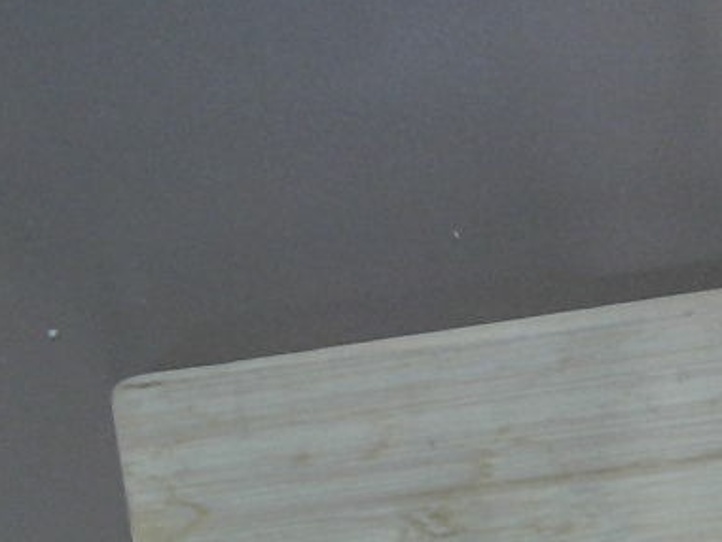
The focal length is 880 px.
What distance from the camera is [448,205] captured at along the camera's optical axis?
23.3 cm

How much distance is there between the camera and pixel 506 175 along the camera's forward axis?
232 mm

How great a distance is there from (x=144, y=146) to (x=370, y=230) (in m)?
0.065

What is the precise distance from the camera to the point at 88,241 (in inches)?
9.33

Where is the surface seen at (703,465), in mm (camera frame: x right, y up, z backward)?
(84, -48, -214)

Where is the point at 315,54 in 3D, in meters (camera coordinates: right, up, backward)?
(-0.012, 0.057, -0.235)

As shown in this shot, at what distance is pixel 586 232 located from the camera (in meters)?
0.230

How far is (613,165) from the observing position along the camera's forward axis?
9.09 inches

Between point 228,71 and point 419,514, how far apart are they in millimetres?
126

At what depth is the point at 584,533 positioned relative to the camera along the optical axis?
0.214 metres

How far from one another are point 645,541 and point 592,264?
71 millimetres

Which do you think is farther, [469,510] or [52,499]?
[52,499]

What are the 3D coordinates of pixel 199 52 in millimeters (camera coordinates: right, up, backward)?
(-43, 58, -237)

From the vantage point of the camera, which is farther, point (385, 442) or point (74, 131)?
point (74, 131)

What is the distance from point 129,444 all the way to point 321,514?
0.051 metres

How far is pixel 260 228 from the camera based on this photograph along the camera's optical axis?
0.235 m

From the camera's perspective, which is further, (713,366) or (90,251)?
(90,251)

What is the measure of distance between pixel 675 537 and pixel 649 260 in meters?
0.070

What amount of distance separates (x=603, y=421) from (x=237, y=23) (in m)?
0.140

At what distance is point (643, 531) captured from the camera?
21.4cm

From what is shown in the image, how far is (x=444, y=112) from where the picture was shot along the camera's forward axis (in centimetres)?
23.3
